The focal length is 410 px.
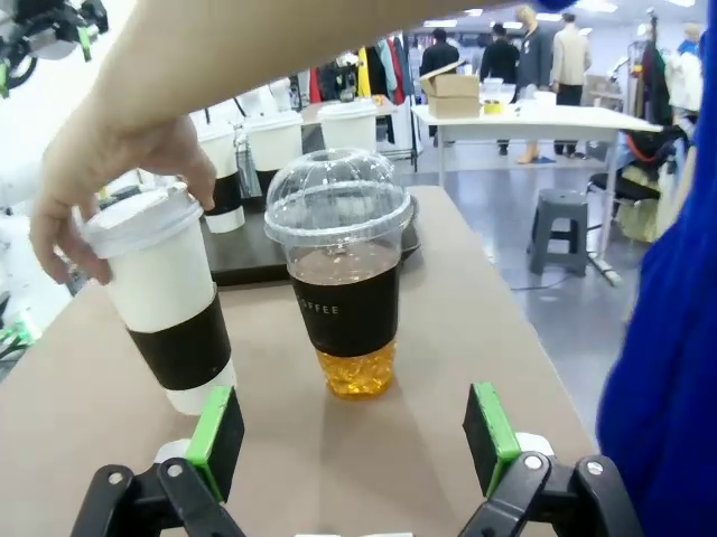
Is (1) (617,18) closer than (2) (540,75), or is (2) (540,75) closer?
(2) (540,75)

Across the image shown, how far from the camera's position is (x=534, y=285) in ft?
6.497

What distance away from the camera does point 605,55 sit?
460.3 centimetres

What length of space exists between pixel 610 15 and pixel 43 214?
6.876m

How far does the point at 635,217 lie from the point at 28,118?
2892 mm

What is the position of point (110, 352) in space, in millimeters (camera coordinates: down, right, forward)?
(81, -274, 384)

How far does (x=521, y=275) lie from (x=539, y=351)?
1.900 meters

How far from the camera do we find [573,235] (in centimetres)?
200.9

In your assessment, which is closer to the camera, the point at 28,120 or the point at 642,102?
the point at 28,120

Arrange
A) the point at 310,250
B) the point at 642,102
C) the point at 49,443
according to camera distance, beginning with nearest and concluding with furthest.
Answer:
1. the point at 310,250
2. the point at 49,443
3. the point at 642,102

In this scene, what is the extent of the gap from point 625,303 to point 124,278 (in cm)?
211.9

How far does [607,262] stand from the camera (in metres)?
2.088

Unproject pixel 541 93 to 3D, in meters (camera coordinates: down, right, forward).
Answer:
(-0.895, 0.875, 1.674)

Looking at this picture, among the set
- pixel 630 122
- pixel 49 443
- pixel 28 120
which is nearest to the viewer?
pixel 49 443

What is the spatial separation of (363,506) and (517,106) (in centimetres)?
189.1

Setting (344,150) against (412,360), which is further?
(412,360)

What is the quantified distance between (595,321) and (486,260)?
1529 millimetres

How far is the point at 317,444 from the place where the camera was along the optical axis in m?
0.269

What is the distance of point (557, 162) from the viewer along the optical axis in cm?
401.2

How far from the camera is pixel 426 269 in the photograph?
0.471m

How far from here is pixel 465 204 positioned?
313.5cm

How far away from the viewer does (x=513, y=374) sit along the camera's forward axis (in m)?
0.307

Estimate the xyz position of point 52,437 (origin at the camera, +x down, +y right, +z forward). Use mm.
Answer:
(145, -280, 274)
